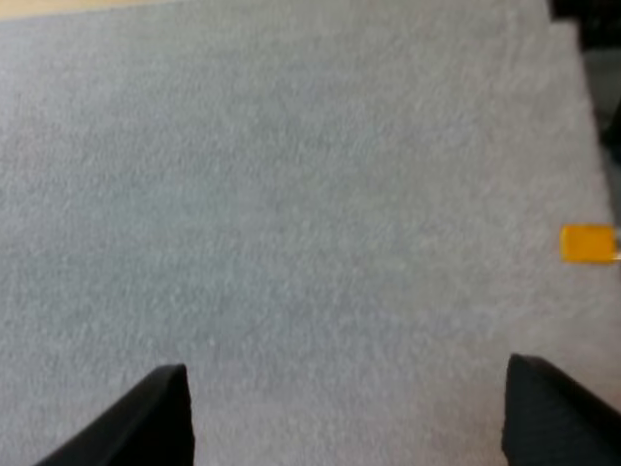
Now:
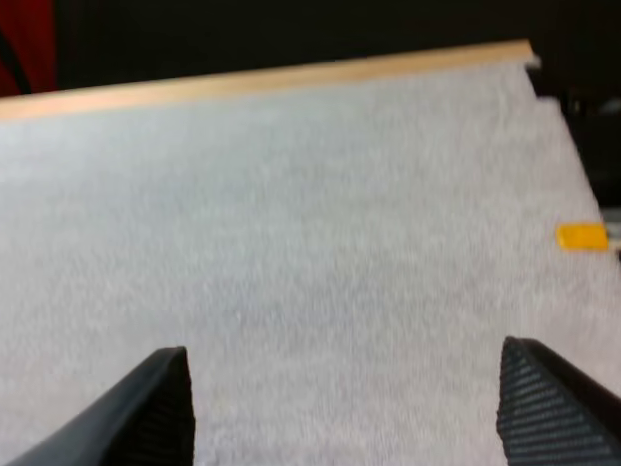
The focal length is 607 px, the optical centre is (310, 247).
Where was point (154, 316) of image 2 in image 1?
[119, 338]
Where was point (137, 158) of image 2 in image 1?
[75, 99]
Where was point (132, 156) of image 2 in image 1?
[69, 96]
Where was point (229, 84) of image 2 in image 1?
out of view
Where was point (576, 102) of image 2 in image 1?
[596, 18]
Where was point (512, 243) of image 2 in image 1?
[511, 249]
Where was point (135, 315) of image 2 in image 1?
[98, 336]
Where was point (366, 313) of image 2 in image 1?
[350, 342]
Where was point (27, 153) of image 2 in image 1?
out of view
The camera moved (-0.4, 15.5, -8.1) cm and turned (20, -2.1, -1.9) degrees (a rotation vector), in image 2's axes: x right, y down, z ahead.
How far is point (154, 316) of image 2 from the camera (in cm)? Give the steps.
Same point in image 1: (119, 338)
Lens distortion: small
With the camera's turn undone = (119, 338) rotated by (-20, 2.1, 1.9) degrees = (115, 567)
Disparity in y = 567 - 316 = 251 px
Pixels from centre = 567 - 247 = 320 px
Depth = (focal length * move down - pixels from centre * move ahead) / disparity = (607 * 15.5 - 320 * (-8.1)) / 251 = (9408.5 - (-2592)) / 251 = 12000.5 / 251 = 47.8 cm
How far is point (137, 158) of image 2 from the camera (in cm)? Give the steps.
Same point in image 1: (75, 99)
Lens distortion: small
With the camera's turn undone = (75, 99) rotated by (-20, 2.1, 1.9) degrees = (107, 307)
Disparity in y = 307 - 158 = 149 px
Pixels from centre = 307 - 247 = 60 px
Depth = (focal length * move down - pixels from centre * move ahead) / disparity = (607 * 15.5 - 60 * (-8.1)) / 149 = (9408.5 - (-486)) / 149 = 9894.5 / 149 = 66.4 cm
